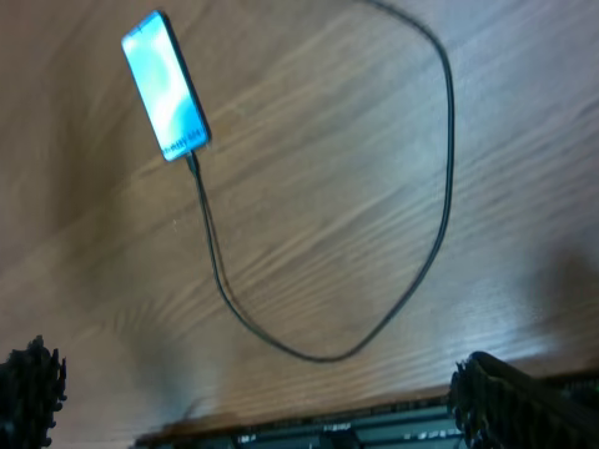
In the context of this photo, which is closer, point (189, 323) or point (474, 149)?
point (474, 149)

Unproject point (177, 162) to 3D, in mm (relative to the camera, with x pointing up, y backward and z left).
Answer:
(76, -488, 150)

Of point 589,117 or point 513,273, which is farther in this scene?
point 513,273

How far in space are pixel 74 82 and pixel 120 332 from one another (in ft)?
1.23

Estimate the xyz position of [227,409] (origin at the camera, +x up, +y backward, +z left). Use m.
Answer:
(-0.254, -0.547, 0.099)

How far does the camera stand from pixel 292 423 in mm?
501

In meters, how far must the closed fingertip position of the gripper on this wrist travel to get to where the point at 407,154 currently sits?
0.31

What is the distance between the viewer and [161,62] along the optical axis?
1.495 feet

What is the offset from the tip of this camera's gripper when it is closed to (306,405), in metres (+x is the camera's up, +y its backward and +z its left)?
(-0.183, -0.392, -0.015)

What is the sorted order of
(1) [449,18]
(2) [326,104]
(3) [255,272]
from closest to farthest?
1. (1) [449,18]
2. (2) [326,104]
3. (3) [255,272]

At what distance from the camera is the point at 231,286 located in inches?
19.51

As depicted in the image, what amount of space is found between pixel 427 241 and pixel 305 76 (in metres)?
0.20

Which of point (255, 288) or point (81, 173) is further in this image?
point (81, 173)

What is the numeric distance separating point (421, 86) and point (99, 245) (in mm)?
492

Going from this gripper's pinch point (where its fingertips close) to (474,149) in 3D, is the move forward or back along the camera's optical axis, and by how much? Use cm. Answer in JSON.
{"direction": "forward", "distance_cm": 25.6}

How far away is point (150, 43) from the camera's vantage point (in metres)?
0.46

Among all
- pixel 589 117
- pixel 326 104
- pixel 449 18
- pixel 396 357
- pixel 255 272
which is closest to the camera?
pixel 589 117

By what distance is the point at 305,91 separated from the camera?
400 mm

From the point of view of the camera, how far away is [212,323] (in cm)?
52.3

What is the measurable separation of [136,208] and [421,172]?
370 millimetres

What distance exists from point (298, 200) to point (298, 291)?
10.4 centimetres

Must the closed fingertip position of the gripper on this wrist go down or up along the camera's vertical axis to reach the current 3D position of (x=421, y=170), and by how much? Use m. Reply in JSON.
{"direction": "up", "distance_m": 0.083}

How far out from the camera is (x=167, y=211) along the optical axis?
1.684ft

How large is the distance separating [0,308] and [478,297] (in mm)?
868

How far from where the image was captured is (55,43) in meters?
0.54

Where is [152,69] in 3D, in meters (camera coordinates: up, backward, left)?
(0.183, -0.463, 0.173)

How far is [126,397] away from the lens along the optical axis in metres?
0.65
